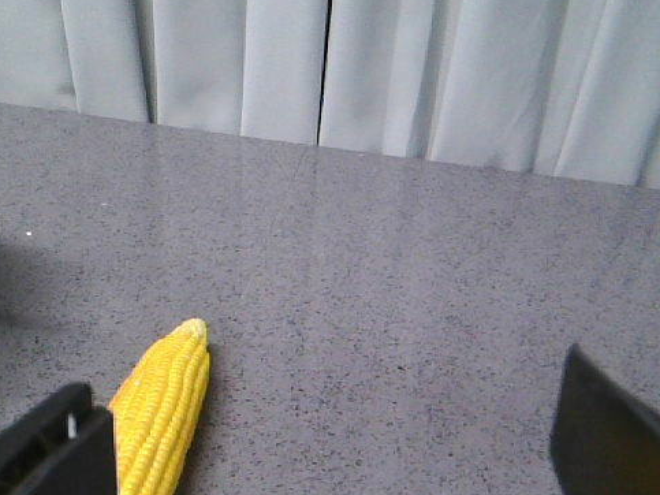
Find which of the point at (x=152, y=327) and the corn @ (x=157, y=442) lies farther from the camera. Tell me briefly.
Answer:
The point at (x=152, y=327), I'd say.
Find which of the point at (x=417, y=101) and the point at (x=78, y=238) lies farther from the camera. Tell me briefly.
Answer:
The point at (x=417, y=101), I'd say.
Could you estimate how far the point at (x=355, y=25) is from the camera? Tell me briefly.
Answer:
Looks like 69.7 cm.
